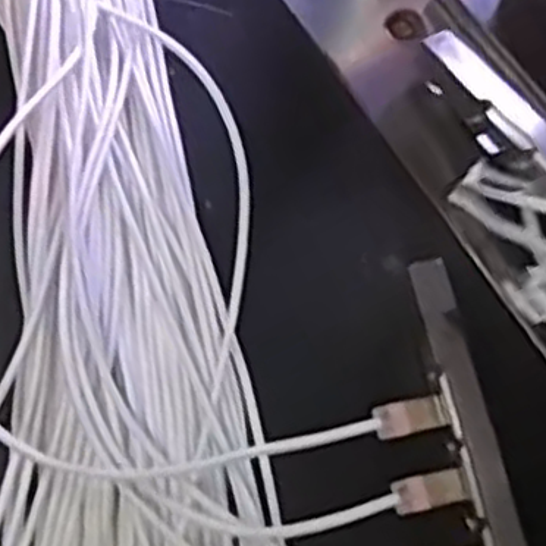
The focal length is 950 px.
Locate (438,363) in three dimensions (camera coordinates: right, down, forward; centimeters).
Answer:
(6.5, 3.5, 39.3)

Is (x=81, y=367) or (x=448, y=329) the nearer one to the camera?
(x=81, y=367)

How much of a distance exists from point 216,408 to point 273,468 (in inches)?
1.21

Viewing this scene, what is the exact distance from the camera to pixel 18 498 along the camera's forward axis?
35.4 cm

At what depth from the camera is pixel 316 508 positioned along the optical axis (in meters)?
0.37

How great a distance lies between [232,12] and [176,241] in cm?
12.4

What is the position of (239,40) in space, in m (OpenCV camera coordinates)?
(-0.015, -0.110, 0.442)

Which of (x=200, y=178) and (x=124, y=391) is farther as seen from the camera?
(x=200, y=178)

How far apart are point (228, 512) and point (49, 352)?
9.0cm

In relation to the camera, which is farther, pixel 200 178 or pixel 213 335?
pixel 200 178

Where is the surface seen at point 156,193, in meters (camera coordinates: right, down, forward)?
(-0.049, -0.034, 0.398)

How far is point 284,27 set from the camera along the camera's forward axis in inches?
17.33

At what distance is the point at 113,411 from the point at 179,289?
0.187 ft

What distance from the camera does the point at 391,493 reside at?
0.38 metres

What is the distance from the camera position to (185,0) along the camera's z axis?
44.3 centimetres

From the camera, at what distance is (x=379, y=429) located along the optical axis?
1.272ft

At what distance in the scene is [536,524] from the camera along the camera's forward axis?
0.38m

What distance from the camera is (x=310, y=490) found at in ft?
1.22

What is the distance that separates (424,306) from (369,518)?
8.6 cm

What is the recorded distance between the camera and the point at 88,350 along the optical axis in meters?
0.36

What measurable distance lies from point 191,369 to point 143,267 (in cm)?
4.5
